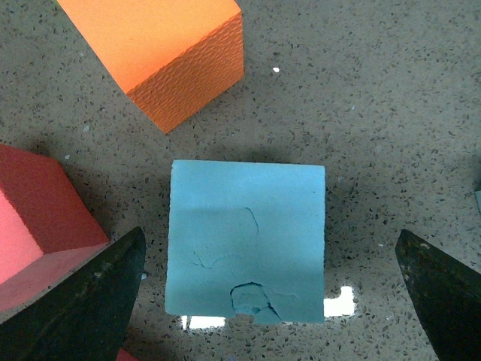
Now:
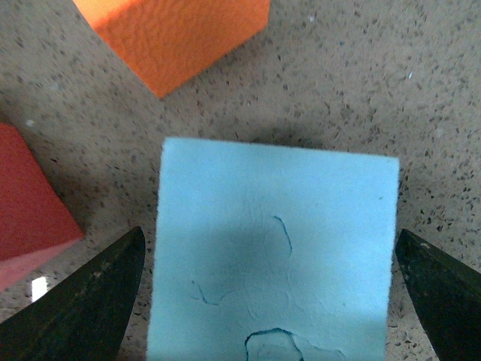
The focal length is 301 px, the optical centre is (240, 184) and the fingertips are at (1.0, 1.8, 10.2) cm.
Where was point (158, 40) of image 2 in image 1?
[165, 95]
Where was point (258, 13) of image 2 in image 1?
[236, 70]
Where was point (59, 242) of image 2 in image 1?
[91, 245]
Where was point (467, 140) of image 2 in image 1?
[400, 153]
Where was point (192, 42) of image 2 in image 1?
[189, 94]
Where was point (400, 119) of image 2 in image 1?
[348, 140]
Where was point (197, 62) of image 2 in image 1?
[193, 106]
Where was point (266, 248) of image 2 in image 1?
[241, 229]
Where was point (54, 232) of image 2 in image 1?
[86, 237]
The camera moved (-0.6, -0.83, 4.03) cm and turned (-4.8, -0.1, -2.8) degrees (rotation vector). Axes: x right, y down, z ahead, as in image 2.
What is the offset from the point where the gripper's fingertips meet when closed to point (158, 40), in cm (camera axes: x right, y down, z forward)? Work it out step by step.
In image 1: (165, 95)
Lens distortion: small
Without the rotation = (165, 95) rotated by (4.8, 0.1, 2.8) degrees = (169, 63)
Parallax in y = 63 - 40 = 23 px
Pixels from centre = 63 - 184 = -121 px
Depth = (focal length * move down - pixels from centre * move ahead) / parallax = (301 * (-0.83) - (-121) * 4.03) / 23 = (-249.83 - (-487.63)) / 23 = 237.8 / 23 = 10.3 cm
Right of the camera = (x - centre x) * depth / focal length = (158 - 240) * 10.3 / 301 = -2.8 cm
Down from the camera = (y - centre y) * depth / focal length = (40 - 184) * 10.3 / 301 = -4.9 cm
Offset = (right, down, depth) - fingertips = (-2.8, -4.9, 10.3) - (1.0, 1.8, 10.2) = (-3.8, -6.7, 0.1) cm
Between the fingers? no
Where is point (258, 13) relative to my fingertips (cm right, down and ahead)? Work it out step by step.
In image 1: (236, 70)
Lens distortion: small
Without the rotation = (236, 70) rotated by (4.8, 0.1, 2.8) degrees = (243, 40)
Parallax in y = 40 - 13 = 27 px
Pixels from centre = 40 - 184 = -144 px
Depth = (focal length * move down - pixels from centre * move ahead) / parallax = (301 * (-0.83) - (-144) * 4.03) / 27 = (-249.83 - (-580.32)) / 27 = 330.49 / 27 = 12.2 cm
Right of the camera = (x - centre x) * depth / focal length = (258 - 240) * 12.2 / 301 = 0.7 cm
Down from the camera = (y - centre y) * depth / focal length = (13 - 184) * 12.2 / 301 = -6.9 cm
Offset = (right, down, depth) - fingertips = (0.7, -6.9, 12.2) - (1.0, 1.8, 10.2) = (-0.3, -8.7, 2.0) cm
Between the fingers? no
